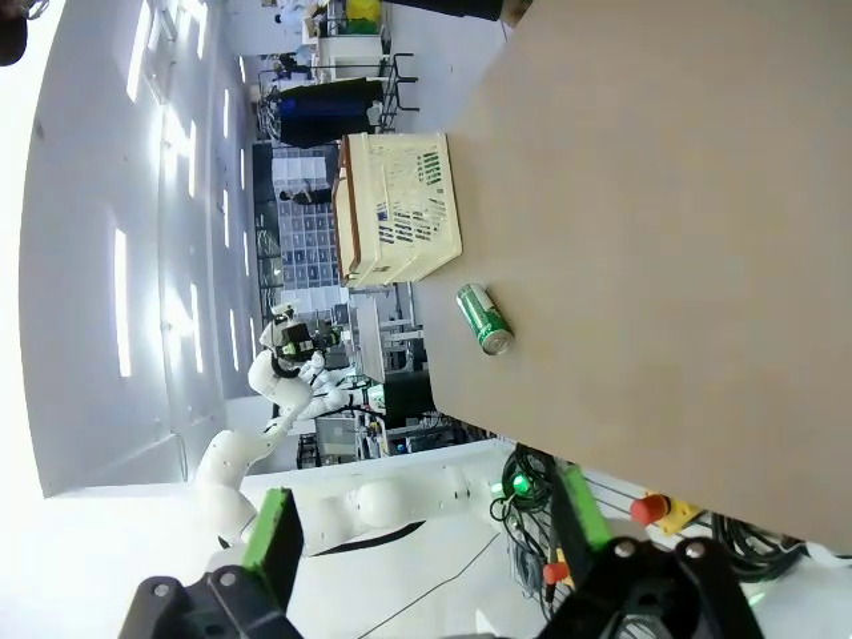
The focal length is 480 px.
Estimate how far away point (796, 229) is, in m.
0.252
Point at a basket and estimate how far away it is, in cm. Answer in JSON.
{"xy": [394, 200], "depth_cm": 87.9}
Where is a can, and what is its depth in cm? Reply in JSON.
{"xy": [486, 322], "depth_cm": 72.9}
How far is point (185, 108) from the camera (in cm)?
429.4
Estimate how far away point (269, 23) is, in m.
5.201
